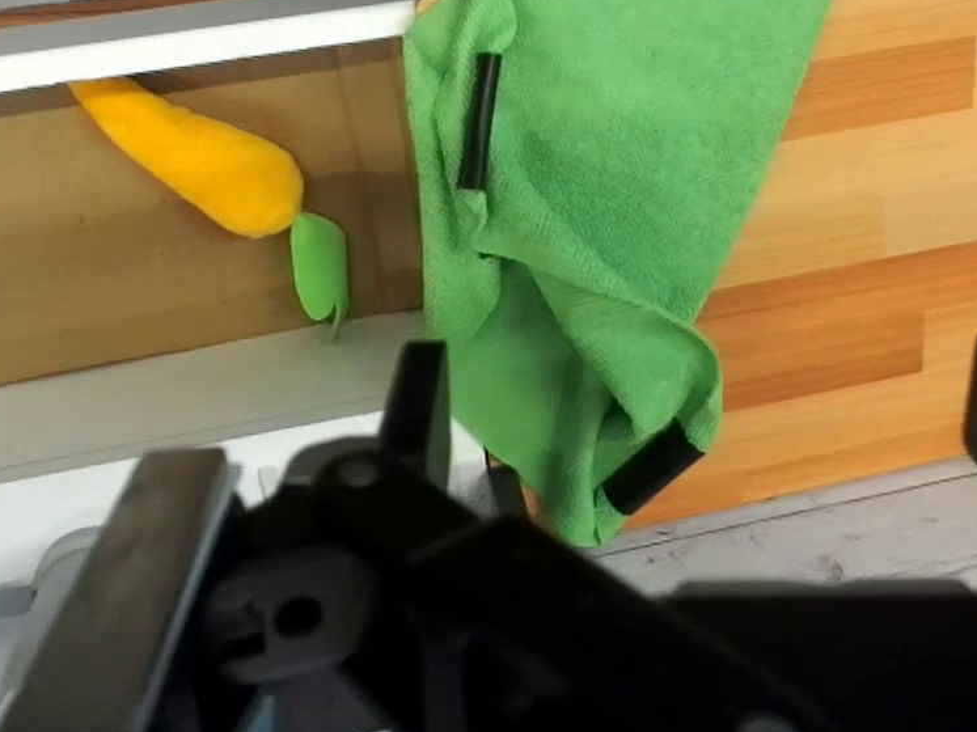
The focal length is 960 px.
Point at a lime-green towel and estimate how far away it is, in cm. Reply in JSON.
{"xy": [630, 136], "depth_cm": 35.8}
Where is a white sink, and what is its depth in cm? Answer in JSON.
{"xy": [39, 66], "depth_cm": 34.9}
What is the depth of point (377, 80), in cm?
44.3
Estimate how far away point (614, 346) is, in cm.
34.6
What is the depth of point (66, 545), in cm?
39.3
